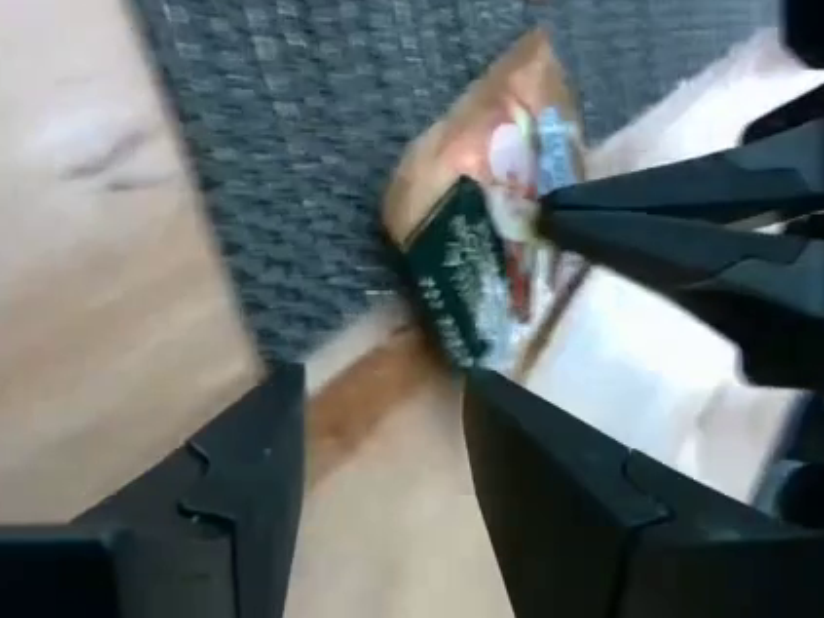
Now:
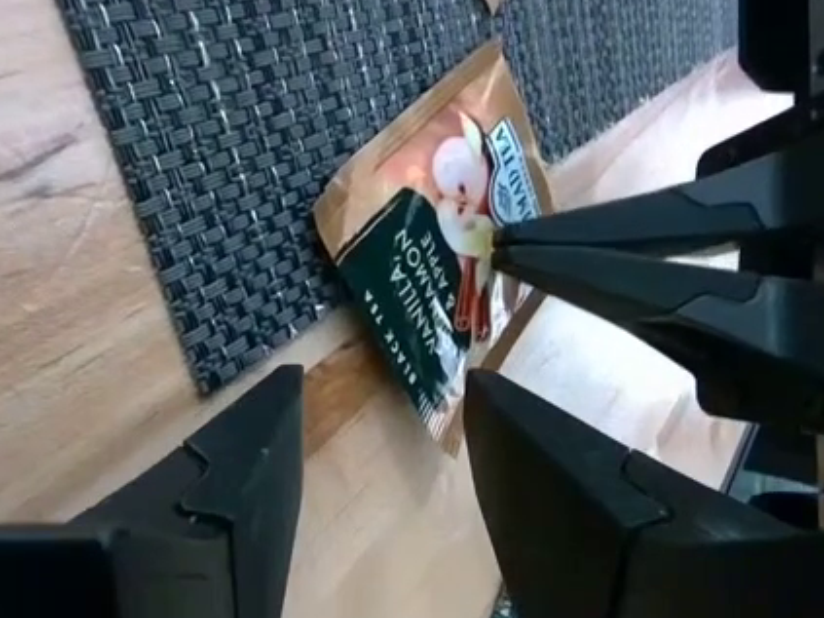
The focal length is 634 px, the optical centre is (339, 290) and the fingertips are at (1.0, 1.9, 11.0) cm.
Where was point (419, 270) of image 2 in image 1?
[476, 256]
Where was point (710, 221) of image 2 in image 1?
[753, 186]
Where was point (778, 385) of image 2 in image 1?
[823, 350]
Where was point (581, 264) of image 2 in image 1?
[623, 228]
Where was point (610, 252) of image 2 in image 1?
[652, 217]
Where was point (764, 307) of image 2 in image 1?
[810, 269]
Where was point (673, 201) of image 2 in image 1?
[716, 167]
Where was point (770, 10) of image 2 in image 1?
out of view
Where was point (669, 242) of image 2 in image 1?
[711, 208]
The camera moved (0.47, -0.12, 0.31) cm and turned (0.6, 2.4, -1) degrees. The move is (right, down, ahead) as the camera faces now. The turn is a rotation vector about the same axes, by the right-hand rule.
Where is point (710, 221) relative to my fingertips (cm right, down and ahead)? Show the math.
In image 1: (753, 186)
Lens distortion: small, but the point shifts too little to triangulate reliably
Depth by eye ≈ 12.9 cm
Right of the camera = (x - centre x) * depth / focal length = (710 - 339) * 12.9 / 634 = 7.5 cm
Down from the camera = (y - centre y) * depth / focal length = (221 - 290) * 12.9 / 634 = -1.4 cm
From the fingertips = (right, down, depth) - fingertips = (7.5, -1.4, 12.9) - (1.0, 1.9, 11.0) = (6.5, -3.3, 1.9) cm
Between the fingers? no
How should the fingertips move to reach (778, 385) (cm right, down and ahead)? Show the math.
In image 1: (823, 350)
Lens distortion: too large to triangulate
Depth by eye ≈ 13.1 cm
Right of the camera = (x - centre x) * depth / focal length = (778 - 339) * 13.1 / 634 = 9.1 cm
Down from the camera = (y - centre y) * depth / focal length = (385 - 290) * 13.1 / 634 = 2.0 cm
From the fingertips = (right, down, depth) - fingertips = (9.1, 2.0, 13.1) - (1.0, 1.9, 11.0) = (8.1, 0.1, 2.1) cm
Between the fingers? no
